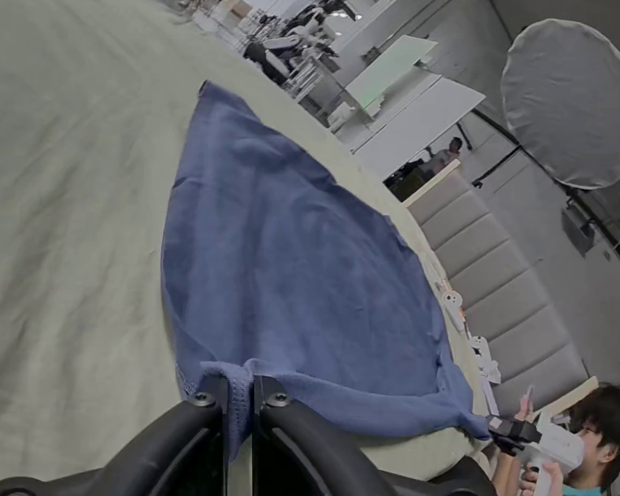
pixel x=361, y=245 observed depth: 47.8 centimeters
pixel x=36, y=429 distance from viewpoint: 6.3 centimeters
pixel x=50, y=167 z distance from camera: 12.6 centimeters
